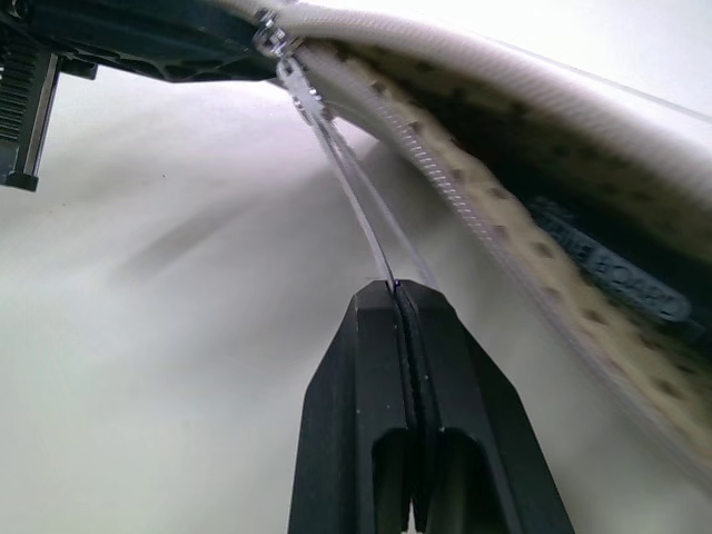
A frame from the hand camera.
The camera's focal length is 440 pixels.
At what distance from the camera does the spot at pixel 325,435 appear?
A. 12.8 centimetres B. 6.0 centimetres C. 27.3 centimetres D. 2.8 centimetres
B
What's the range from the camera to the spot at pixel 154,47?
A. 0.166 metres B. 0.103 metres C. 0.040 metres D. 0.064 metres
B
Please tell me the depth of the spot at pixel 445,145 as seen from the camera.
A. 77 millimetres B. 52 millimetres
A
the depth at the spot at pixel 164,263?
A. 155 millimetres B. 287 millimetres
A
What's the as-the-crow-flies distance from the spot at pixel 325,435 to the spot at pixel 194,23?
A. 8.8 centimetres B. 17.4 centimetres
A
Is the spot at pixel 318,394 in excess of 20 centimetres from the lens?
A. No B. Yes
A
